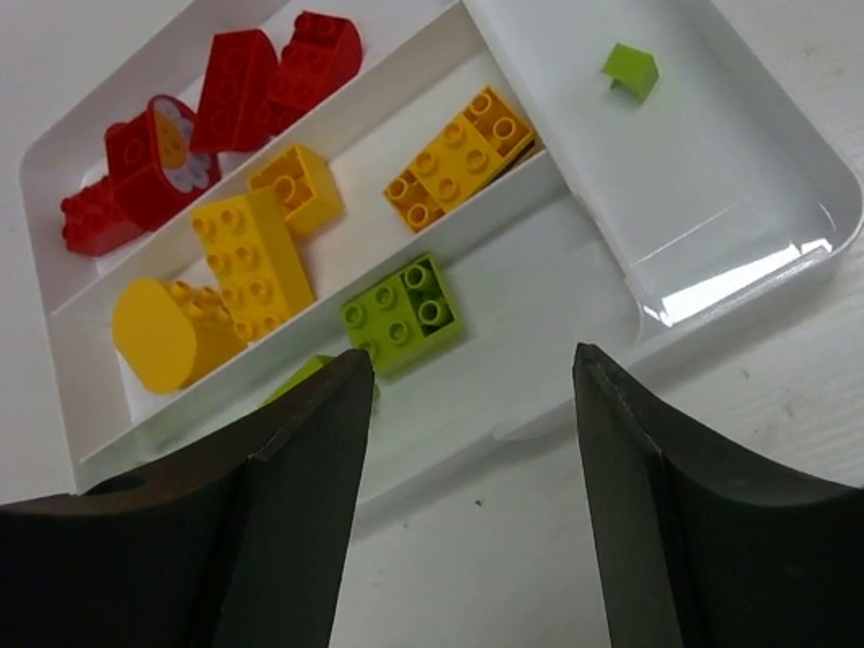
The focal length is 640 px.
If the gripper pulled the yellow square brick at <302, 180> sideways toward itself, which way would the yellow square brick at <302, 180> slide, right or left, from the camera's view? right
Hand placement for shoving the yellow square brick at <302, 180> toward the gripper: right or left side of it, from the camera's view? left
If y counts upward from the bottom of the image, does max(y of the yellow square brick at <302, 180>, y of the green brick at <402, 321>) equal the y of the yellow square brick at <302, 180>? yes
